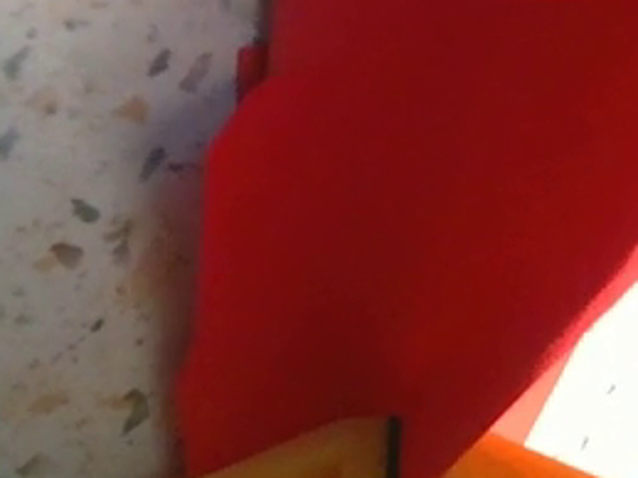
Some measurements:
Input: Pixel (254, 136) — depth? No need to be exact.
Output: 7cm.
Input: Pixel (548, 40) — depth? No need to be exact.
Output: 6cm.
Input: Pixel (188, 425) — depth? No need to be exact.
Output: 8cm.
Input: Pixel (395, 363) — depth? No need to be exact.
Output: 8cm.
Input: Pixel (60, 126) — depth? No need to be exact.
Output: 6cm.
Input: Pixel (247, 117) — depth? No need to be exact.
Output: 7cm.
